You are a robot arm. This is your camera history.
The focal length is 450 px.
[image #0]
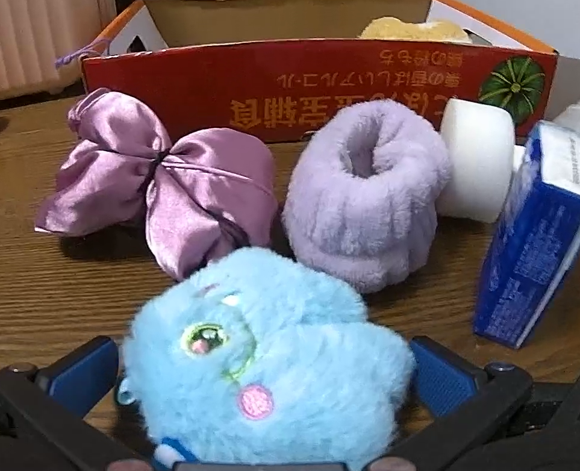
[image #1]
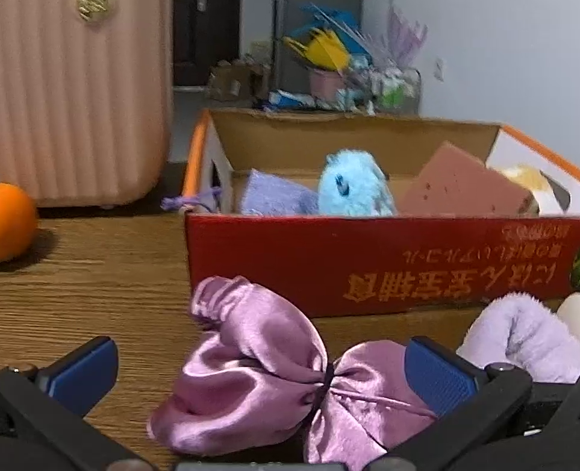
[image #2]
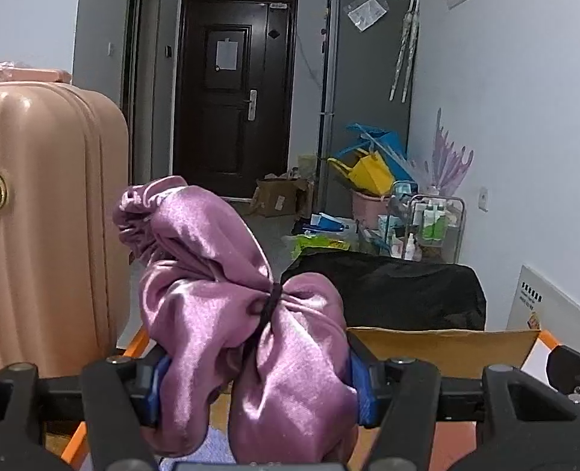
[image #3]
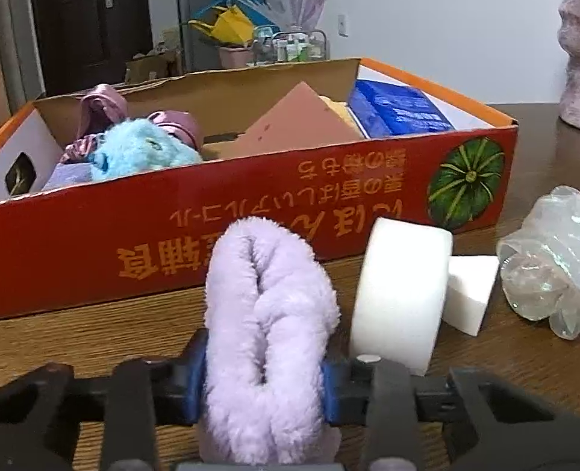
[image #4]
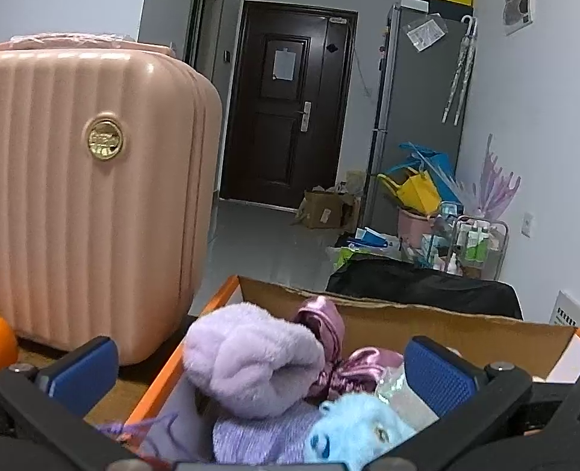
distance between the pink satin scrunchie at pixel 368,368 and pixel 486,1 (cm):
274.2
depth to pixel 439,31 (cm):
255.7
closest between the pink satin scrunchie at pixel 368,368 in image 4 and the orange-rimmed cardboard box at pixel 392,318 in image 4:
pink satin scrunchie
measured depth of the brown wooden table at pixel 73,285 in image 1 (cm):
27.8
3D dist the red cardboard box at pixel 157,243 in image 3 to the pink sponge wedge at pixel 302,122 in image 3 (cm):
12.2
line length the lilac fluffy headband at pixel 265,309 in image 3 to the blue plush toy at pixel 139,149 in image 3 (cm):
13.5
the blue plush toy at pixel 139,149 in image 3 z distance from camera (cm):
22.6
